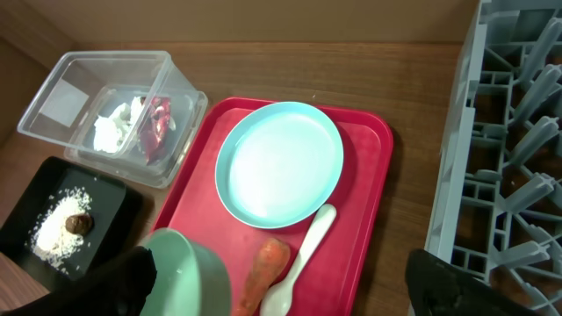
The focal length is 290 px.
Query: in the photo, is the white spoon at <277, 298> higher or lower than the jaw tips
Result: Lower
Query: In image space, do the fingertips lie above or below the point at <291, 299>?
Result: Above
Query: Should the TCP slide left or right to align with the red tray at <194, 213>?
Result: Left
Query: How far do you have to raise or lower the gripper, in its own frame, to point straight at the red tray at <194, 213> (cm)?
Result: 18.0 cm down
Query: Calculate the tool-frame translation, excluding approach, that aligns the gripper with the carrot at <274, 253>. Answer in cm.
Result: 0.5 cm left, 15.7 cm down
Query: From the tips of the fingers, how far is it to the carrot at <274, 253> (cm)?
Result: Around 23.3 cm
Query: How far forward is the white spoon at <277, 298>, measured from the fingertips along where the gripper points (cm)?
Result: Around 15.4 cm
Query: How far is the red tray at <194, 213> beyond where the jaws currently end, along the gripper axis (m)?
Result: Around 0.277 m
